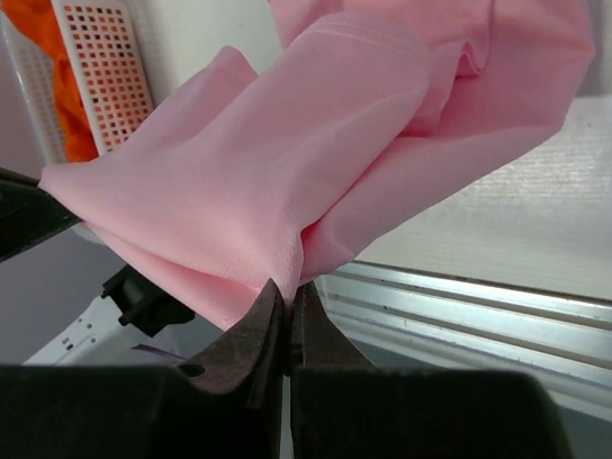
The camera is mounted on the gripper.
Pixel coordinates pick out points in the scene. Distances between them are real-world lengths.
Q1. Let me check the distance from the spot at (539, 142) to the spot at (492, 332).
A1. Close to 16.9 centimeters.

Q2. Please estimate how far the spot at (34, 207) lies from the spot at (594, 359).
A2. Close to 38.3 centimeters.

Q3. Where along the depth axis is the spot at (60, 299), counting from the camera?
A3. It's roughly 76.1 centimeters from the lens.

Q4. From the viewpoint of this shot, is the spot at (558, 187) under 70 centimeters away? (Y/N)
A4. Y

Q5. depth check: the spot at (195, 34) beyond the spot at (492, 332)? (Y/N)
A5. Y

Q6. So how far away from us is the spot at (594, 359) in this picture?
A6. It's roughly 29.6 centimeters from the lens.

Q7. Could you figure out which of the spot at (34, 207) and the spot at (539, 142) is farther away?
A7. The spot at (34, 207) is farther.

